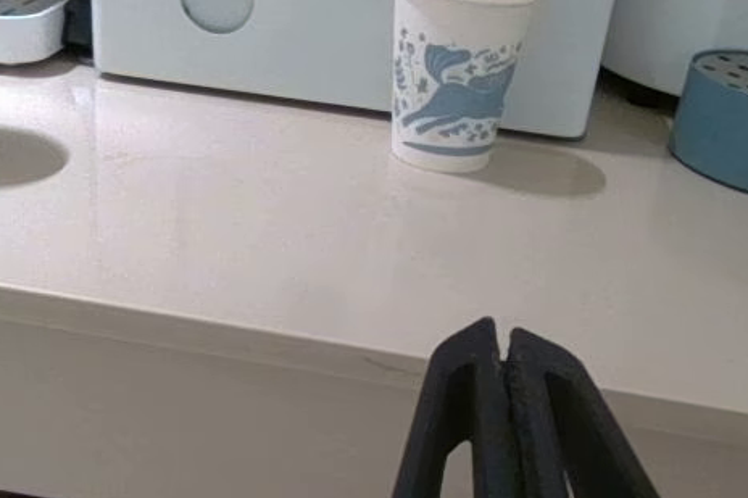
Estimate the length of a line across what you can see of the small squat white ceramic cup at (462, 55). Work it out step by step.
True span ≈ 6.1 cm
Edge pixels: (392, 55), (518, 55)
Span in the image = 518 - 392 = 126 px
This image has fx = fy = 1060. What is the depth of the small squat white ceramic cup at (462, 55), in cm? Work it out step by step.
Distance from the camera = focal length * true span / span in the image = 1060 * 6.1 / 126 = 51.3 cm
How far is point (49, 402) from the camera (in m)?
0.42
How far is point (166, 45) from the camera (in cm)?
57.6
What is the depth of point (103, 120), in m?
0.54
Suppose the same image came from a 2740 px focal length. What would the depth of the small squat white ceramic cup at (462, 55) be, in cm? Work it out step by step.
Distance from the camera = focal length * true span / span in the image = 2740 * 6.1 / 126 = 132.7 cm
